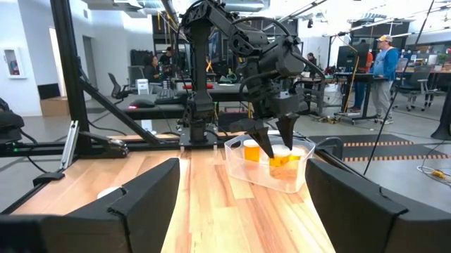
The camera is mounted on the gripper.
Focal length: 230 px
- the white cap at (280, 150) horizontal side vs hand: Right
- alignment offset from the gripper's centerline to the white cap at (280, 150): Right by 117 mm, then down by 178 mm
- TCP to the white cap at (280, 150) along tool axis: 375 mm
